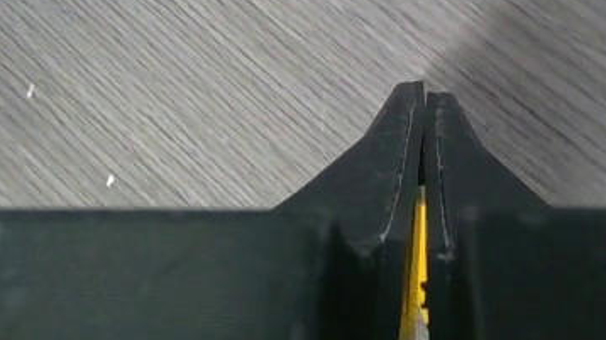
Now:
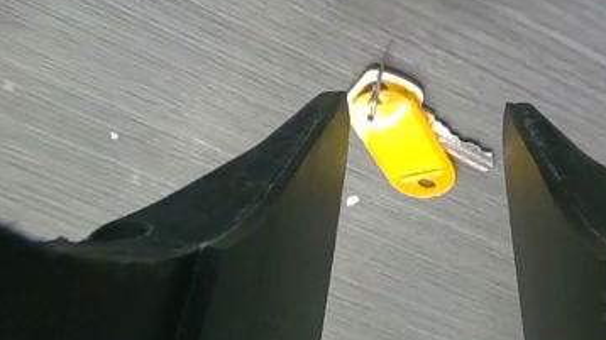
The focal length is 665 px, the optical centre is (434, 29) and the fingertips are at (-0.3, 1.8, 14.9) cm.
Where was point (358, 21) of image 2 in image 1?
[431, 54]
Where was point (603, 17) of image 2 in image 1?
out of view
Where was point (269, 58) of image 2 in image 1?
[321, 93]
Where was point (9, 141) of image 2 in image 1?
out of view
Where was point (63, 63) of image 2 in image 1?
[97, 69]
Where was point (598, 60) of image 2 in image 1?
out of view
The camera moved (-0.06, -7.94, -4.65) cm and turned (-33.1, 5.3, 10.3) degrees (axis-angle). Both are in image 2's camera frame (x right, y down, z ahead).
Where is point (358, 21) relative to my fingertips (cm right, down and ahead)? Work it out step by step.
In image 1: (431, 54)
Lens distortion: small
Corrected for the turn = (431, 54) rotated by (33.1, -5.3, -10.3) degrees = (328, -362)
Disparity in y = -362 − 21 = -383 px
Pixels from centre = -362 − 29 = -391 px
Depth = (focal length × move down − pixels from centre × move ahead) ÷ disparity = (665 × (-7.94) − (-391) × (-4.65)) ÷ (-383) = (-5280.1 − 1818.15) ÷ (-383) = -7098.25 ÷ (-383) = 18.5 cm
Right of the camera = (x − centre x) × depth ÷ focal length = (358 − 434) × 18.5 ÷ 665 = -2.1 cm
Down from the camera = (y − centre y) × depth ÷ focal length = (21 − 29) × 18.5 ÷ 665 = -0.2 cm
Offset = (right, down, depth) − fingertips = (-2.1, -0.2, 18.5) − (-0.3, 1.8, 14.9) = (-1.8, -2.0, 3.6) cm
Between the fingers? no
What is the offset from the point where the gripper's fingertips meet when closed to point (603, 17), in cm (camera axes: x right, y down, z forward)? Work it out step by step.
In image 1: out of view, so can't triangulate
Estimated depth ≈ 18.1 cm
Right of the camera = (x − centre x) × depth ÷ focal length = (603 − 434) × 18.1 ÷ 665 = 4.6 cm
Down from the camera = (y − centre y) × depth ÷ focal length = (17 − 29) × 18.1 ÷ 665 = -0.3 cm
Offset = (right, down, depth) − fingertips = (4.6, -0.3, 18.1) − (-0.3, 1.8, 14.9) = (4.9, -2.1, 3.2) cm
Between the fingers? no
